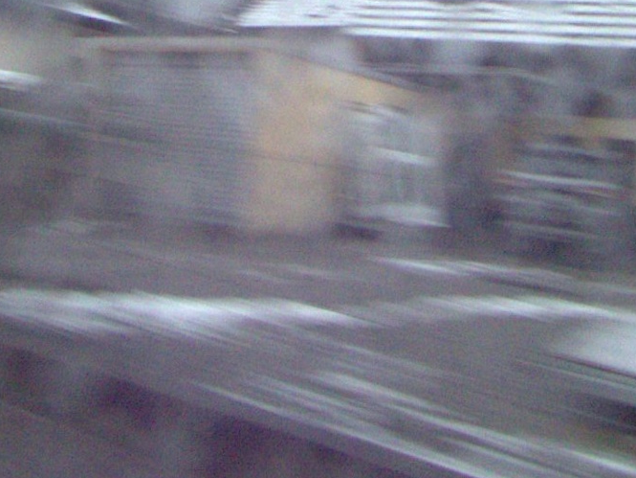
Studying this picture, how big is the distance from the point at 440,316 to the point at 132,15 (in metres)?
20.0

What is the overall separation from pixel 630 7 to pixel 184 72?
9857 mm

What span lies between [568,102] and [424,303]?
40.7 ft

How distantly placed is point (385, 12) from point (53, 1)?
298 inches

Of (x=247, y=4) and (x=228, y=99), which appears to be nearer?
(x=228, y=99)

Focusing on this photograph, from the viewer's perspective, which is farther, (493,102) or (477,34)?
(493,102)

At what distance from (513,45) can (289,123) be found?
727cm

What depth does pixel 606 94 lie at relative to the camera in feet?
61.5

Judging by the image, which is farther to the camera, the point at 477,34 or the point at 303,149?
the point at 477,34

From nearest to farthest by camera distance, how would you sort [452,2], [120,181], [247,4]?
[120,181] → [452,2] → [247,4]

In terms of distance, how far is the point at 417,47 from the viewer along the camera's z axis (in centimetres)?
2023

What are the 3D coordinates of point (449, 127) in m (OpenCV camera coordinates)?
(2.80, -2.29, 20.07)

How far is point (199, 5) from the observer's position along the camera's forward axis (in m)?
27.8

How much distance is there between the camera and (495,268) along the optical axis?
37.7ft

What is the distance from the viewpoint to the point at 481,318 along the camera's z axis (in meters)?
7.45

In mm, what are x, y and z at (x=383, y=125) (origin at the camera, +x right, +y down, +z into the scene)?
(914, -1546, 13126)

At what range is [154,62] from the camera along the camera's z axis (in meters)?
12.7

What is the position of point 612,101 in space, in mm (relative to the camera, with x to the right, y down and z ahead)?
(5886, -2666, 18769)

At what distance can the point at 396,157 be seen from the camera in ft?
43.6

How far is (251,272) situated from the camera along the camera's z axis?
28.4 ft

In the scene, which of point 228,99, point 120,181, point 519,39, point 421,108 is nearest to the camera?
point 120,181

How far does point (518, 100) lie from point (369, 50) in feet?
10.9

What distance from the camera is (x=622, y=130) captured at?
18.7m
